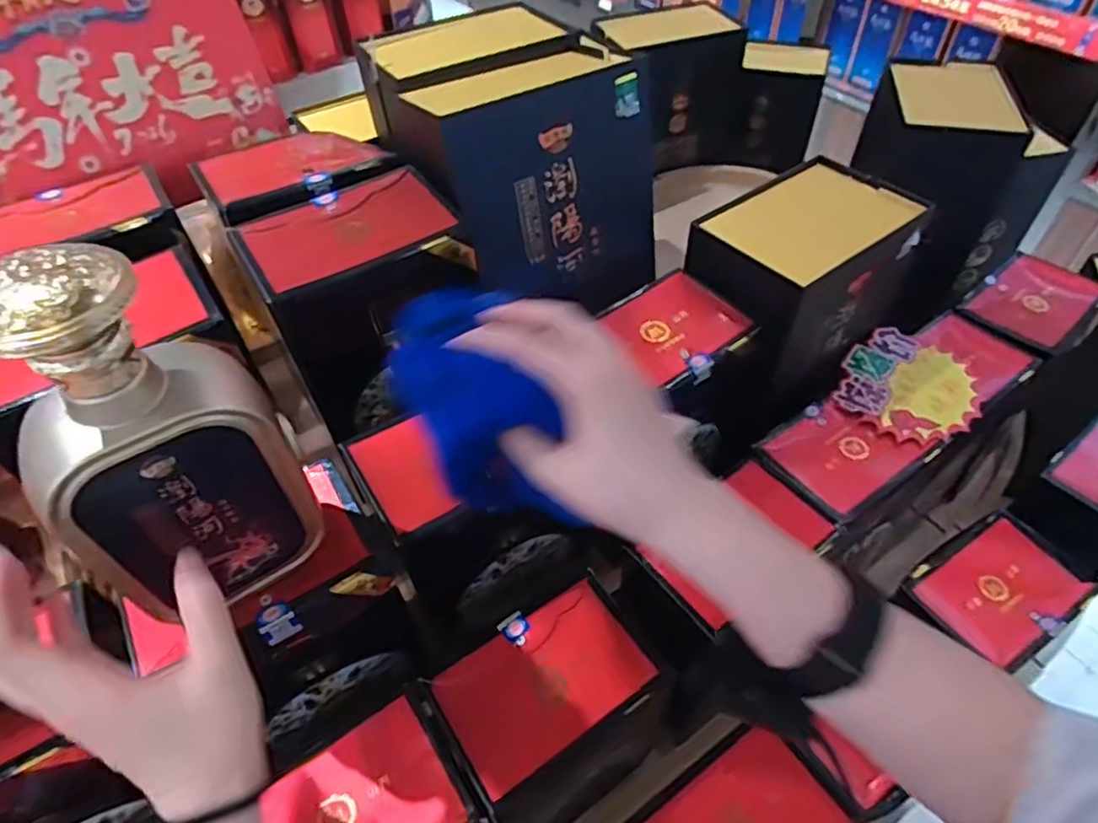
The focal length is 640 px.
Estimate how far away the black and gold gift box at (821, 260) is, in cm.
61.2
